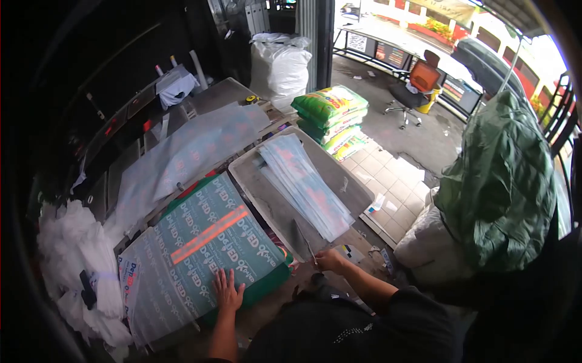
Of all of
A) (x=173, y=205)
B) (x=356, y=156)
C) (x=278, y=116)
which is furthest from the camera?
(x=356, y=156)

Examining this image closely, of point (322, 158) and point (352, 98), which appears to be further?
point (352, 98)

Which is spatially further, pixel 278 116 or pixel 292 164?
pixel 278 116

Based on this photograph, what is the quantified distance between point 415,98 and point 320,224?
2.38m

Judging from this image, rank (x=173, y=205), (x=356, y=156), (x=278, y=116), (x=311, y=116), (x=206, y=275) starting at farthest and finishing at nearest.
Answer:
(x=356, y=156)
(x=311, y=116)
(x=278, y=116)
(x=173, y=205)
(x=206, y=275)

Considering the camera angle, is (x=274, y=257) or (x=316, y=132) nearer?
(x=274, y=257)

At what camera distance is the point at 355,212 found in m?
0.70

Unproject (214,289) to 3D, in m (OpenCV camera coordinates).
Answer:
(-0.317, 0.401, 0.536)

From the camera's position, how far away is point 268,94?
175.5 cm

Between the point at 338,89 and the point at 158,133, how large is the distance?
161.9 cm

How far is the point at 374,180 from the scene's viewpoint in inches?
71.92

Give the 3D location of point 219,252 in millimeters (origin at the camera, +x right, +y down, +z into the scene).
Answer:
(-318, 280, 628)

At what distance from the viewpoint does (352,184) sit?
0.77 metres

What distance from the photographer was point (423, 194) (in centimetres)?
166.9

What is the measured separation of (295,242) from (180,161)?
729 millimetres

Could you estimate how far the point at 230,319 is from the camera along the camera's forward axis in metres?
0.42

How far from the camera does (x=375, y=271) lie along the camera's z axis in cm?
128.2

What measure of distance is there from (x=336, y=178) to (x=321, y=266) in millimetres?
383

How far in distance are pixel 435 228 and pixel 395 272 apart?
2.144 feet

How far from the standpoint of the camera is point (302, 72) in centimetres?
168.5

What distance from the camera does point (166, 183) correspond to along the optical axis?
76.7cm

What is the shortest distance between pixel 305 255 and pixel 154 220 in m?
0.76

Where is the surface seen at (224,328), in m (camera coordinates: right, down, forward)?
(-0.234, 0.449, 0.389)
